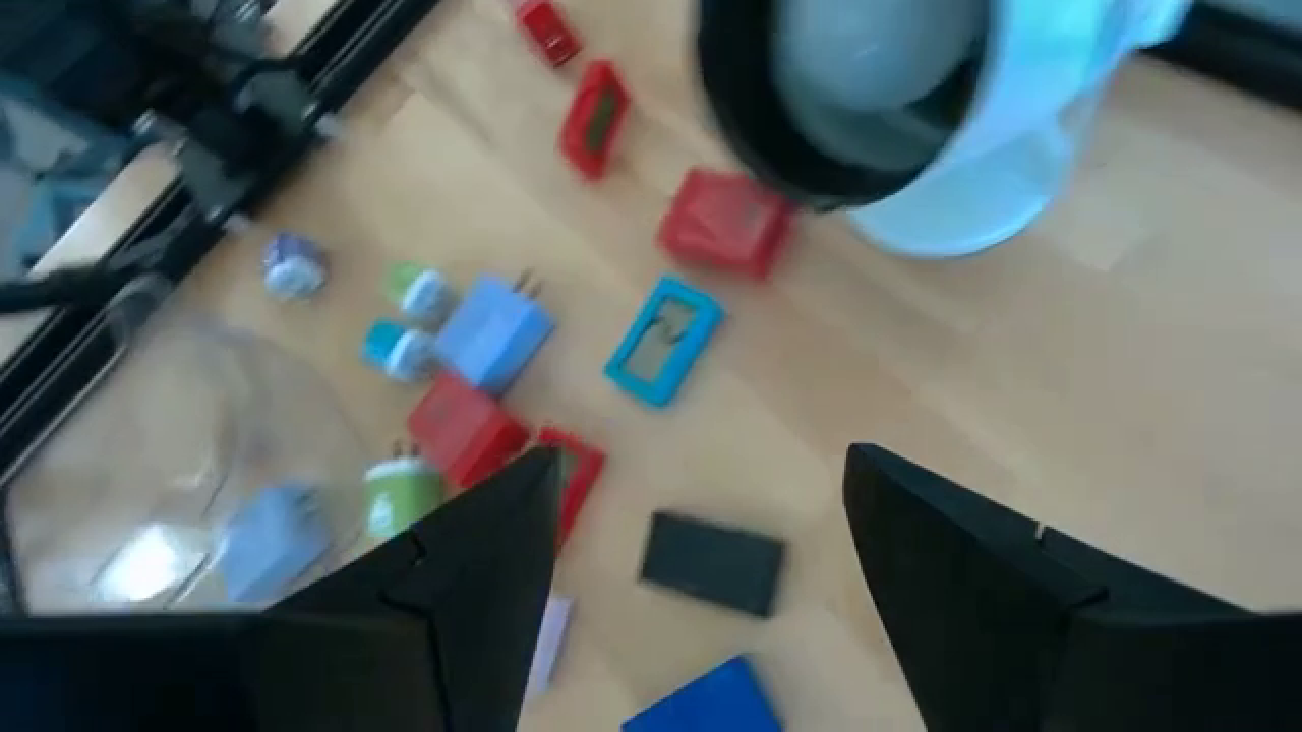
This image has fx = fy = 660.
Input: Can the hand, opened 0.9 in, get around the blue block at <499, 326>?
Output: No.
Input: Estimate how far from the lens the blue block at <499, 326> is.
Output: 36.8 cm.
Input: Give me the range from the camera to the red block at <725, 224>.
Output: 33.5 cm.
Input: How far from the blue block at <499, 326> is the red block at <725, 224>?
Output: 13.6 cm.
